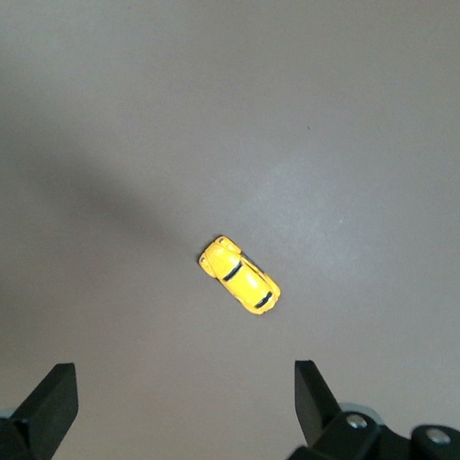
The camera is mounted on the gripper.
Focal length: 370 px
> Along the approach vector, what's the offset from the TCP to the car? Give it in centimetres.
25.2
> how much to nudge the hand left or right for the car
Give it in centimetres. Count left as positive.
-4.3
